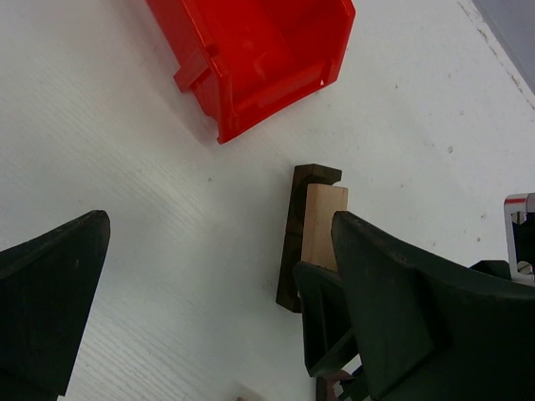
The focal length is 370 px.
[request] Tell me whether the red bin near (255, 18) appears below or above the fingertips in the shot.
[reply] The red bin near (255, 18) appears above the fingertips in the shot.
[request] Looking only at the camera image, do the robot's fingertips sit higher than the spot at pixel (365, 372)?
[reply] Yes.
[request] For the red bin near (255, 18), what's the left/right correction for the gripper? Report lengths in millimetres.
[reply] 25 mm to the right to line up with the red bin near (255, 18).
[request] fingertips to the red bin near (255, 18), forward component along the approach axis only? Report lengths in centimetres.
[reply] Something like 23 cm.
